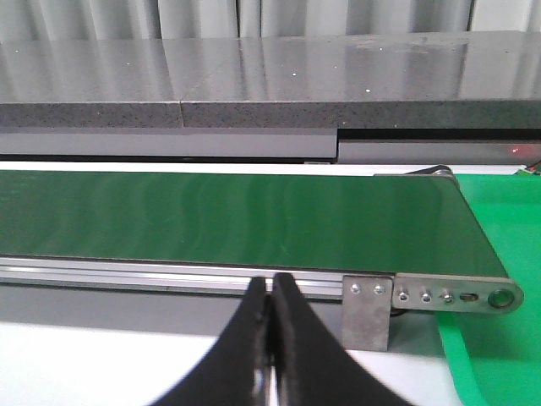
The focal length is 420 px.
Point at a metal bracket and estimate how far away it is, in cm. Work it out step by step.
Pixel: (367, 295)
Edges: (342, 313), (389, 313)
Size in the image = 389 - 342 = 47 px
True size: about 3.3 cm
Depth = focal length * true size / size in the image = 420 * 3.3 / 47 = 29.5 cm
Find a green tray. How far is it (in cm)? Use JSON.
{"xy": [493, 351], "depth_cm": 30.9}
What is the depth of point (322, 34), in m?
1.130
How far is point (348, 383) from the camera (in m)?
0.066
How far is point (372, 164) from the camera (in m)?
0.613
